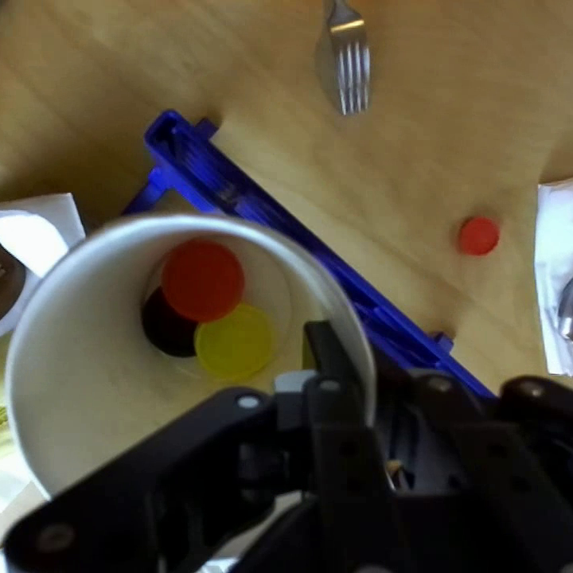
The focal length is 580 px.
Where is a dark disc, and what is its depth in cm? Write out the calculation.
Location: (164, 326)
Opposite edges: (144, 304), (195, 353)
Apparent size = sqrt((195 - 144)^2 + (353 - 304)^2) = 71 px
Real size ≈ 2.8 cm
Depth = focal length * real size / apparent size = 580 * 2.8 / 71 = 22.9 cm
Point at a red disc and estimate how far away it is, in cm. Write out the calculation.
Location: (478, 235)
Opposite edges: (458, 236), (499, 236)
Apparent size = 499 - 458 = 41 px
Real size ≈ 3.4 cm
Depth = focal length * real size / apparent size = 580 * 3.4 / 41 = 48.1 cm
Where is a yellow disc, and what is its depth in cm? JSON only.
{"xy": [235, 342], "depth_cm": 22.2}
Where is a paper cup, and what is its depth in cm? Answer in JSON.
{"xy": [65, 382], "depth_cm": 17.8}
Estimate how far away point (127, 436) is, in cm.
19.4
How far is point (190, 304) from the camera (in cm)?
20.9
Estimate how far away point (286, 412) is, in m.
0.124
